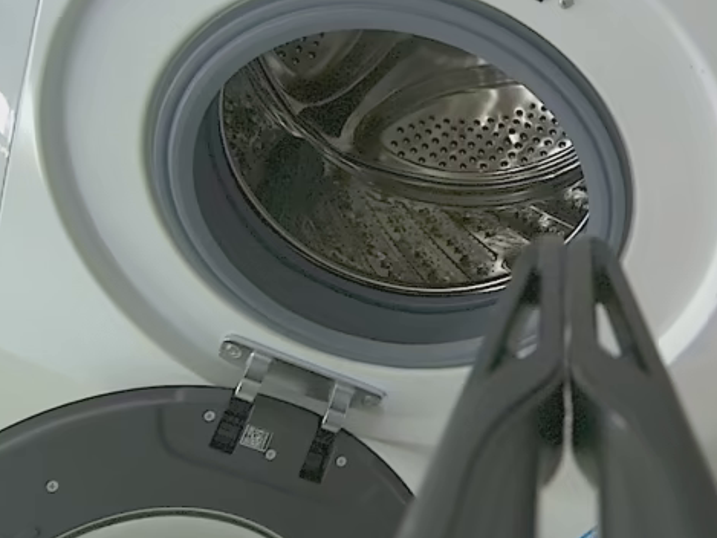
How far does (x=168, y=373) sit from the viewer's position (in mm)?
707

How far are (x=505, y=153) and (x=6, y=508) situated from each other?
2.001ft

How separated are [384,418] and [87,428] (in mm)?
234

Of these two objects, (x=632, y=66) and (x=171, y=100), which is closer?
(x=632, y=66)

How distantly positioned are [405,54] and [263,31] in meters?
0.425

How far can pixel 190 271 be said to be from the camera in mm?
648

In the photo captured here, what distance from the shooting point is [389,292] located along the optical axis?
704mm

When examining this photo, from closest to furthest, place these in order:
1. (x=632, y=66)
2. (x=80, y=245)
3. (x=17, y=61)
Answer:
(x=632, y=66) < (x=17, y=61) < (x=80, y=245)

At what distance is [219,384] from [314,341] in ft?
0.307

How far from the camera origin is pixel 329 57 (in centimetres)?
91.4

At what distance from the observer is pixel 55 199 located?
60.0 centimetres

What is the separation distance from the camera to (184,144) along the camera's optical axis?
1.834ft

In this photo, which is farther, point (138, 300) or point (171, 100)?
point (138, 300)

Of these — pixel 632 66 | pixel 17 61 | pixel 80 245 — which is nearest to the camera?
pixel 632 66

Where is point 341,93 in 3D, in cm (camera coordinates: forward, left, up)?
(93.8, 2.0, 21.4)

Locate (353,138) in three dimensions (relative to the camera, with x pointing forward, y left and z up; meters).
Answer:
(0.977, 0.005, 0.167)

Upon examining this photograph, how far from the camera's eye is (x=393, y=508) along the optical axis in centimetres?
64.4

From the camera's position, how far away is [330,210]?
3.036ft

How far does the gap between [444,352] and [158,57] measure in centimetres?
31.7

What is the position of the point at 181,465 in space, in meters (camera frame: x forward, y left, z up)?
(0.648, 0.132, -0.150)

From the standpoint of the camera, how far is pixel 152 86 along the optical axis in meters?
0.532

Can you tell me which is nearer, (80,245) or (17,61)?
(17,61)

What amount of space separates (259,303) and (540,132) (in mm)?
434
